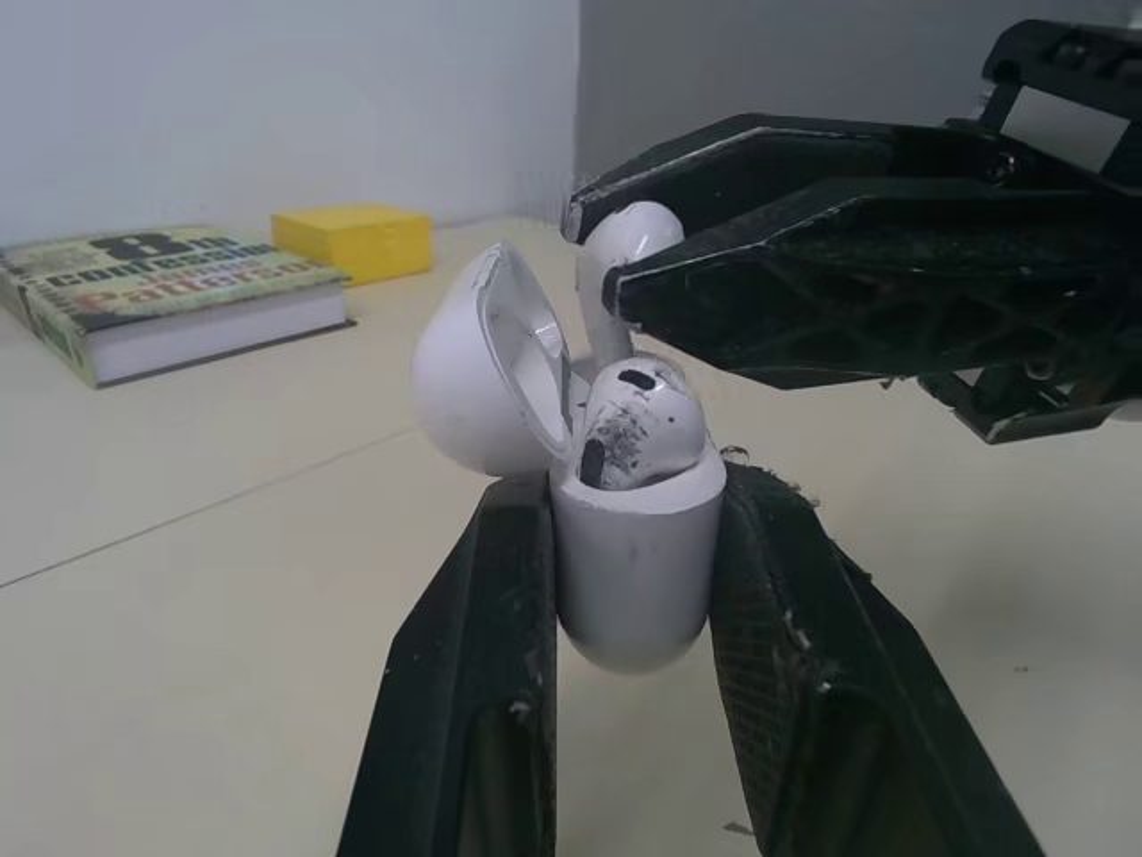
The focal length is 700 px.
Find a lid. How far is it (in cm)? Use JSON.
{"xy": [489, 365], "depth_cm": 7.5}
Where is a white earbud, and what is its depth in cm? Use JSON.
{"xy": [639, 231], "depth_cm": 8.7}
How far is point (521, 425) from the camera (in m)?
0.07
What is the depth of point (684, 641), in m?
0.08
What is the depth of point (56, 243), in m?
0.52
